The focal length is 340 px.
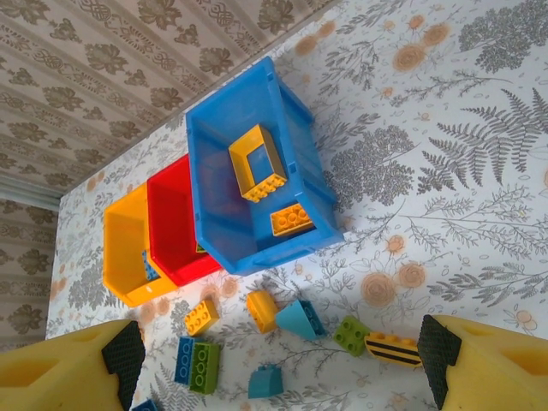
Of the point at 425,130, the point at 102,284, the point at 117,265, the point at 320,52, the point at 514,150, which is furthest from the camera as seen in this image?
the point at 102,284

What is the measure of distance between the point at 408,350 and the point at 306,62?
0.438 metres

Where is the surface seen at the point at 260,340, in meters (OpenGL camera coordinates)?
(-0.021, -0.181, -0.447)

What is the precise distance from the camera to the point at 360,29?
1.634 feet

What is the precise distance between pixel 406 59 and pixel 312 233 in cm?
26.9

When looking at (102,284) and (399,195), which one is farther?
(102,284)

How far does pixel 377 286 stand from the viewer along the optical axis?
0.384 meters

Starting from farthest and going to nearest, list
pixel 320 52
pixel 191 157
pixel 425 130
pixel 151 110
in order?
pixel 151 110 > pixel 320 52 > pixel 191 157 > pixel 425 130

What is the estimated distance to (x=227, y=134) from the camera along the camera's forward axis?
1.724ft

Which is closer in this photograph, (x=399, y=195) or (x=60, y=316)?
(x=399, y=195)

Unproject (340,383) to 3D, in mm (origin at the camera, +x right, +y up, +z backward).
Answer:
(73, -202, -377)

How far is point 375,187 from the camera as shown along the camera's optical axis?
41.8 centimetres

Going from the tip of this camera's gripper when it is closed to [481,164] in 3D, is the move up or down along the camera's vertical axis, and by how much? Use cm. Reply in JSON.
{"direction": "up", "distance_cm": 7.9}

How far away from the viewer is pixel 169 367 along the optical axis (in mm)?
522

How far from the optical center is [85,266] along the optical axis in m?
0.737

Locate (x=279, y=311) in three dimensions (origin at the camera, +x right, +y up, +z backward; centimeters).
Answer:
(0.4, -14.1, -44.3)

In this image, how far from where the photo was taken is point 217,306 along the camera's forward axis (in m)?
0.504

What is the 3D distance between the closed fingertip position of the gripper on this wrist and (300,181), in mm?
262

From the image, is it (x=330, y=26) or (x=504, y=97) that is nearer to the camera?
(x=504, y=97)

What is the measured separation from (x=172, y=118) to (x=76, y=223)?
365 mm

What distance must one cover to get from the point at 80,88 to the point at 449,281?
2.307ft

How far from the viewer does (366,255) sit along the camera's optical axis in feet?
1.318

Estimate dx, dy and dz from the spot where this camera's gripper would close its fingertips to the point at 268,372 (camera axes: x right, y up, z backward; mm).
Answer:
(-11, -170, -317)

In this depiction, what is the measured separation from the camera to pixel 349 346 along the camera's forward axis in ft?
1.194

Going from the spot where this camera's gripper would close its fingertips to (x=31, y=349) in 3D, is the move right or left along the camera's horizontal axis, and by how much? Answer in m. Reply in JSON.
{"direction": "left", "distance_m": 0.054}

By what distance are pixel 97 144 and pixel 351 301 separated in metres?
0.701

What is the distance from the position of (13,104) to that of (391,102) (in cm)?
70.2
